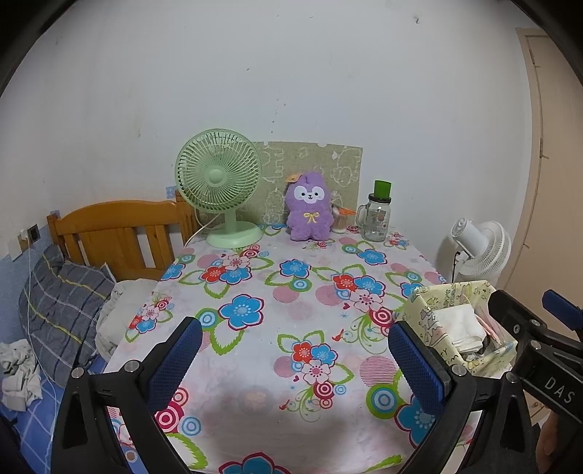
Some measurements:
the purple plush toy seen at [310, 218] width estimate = 5 inches
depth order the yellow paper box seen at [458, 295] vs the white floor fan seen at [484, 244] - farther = the white floor fan
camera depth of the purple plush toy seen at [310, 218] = 25 inches
